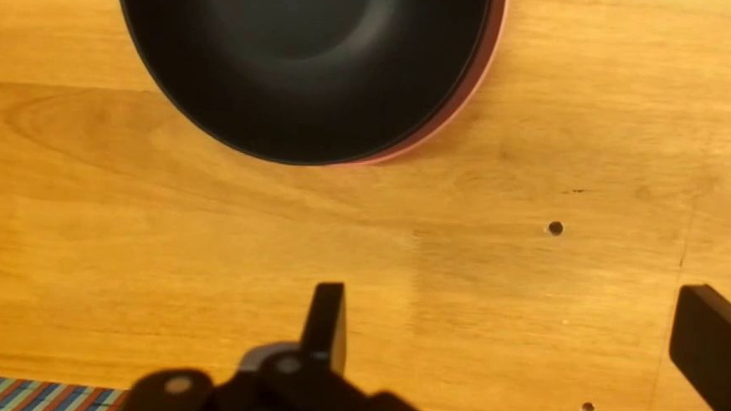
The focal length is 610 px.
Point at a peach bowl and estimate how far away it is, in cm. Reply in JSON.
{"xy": [498, 12], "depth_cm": 30.4}
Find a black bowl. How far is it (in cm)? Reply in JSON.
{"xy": [299, 38], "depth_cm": 35.4}
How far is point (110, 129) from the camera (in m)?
0.39
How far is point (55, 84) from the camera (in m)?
0.39
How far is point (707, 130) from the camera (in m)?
0.36
